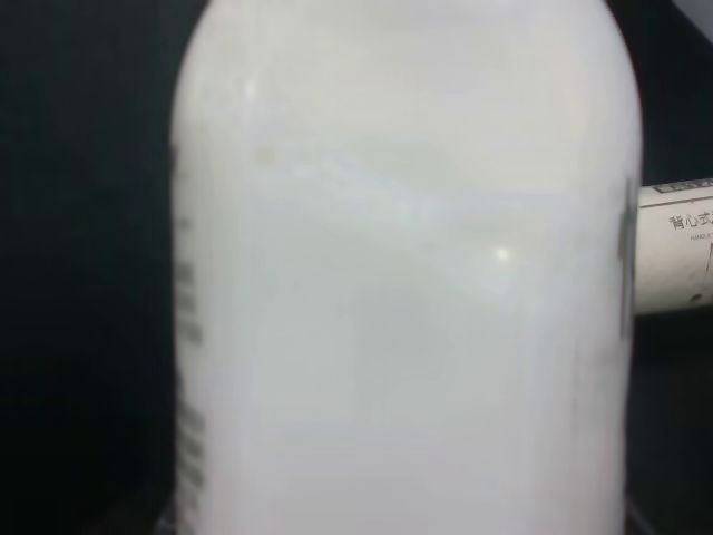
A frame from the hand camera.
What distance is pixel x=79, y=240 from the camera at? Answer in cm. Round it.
Its depth is about 37 centimeters.
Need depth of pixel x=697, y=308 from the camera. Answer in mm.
Approximately 356 millimeters.
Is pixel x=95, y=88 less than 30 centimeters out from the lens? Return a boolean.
False
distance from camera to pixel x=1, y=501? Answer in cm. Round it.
The depth is 32 centimeters.
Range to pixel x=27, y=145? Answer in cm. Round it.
Around 39 centimeters.
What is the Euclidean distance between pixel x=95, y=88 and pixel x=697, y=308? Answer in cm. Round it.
About 36 centimeters, straight-line.
